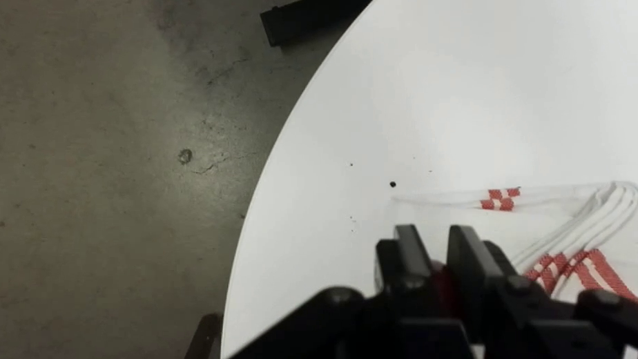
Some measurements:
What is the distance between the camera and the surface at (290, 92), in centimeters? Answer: 112.9 cm
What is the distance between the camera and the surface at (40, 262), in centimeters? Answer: 116.7 cm
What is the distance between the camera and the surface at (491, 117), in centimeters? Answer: 39.0 cm
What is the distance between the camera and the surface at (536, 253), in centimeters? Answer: 36.6 cm
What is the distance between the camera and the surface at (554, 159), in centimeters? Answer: 38.9 cm
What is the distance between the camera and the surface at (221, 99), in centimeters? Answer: 113.9 cm
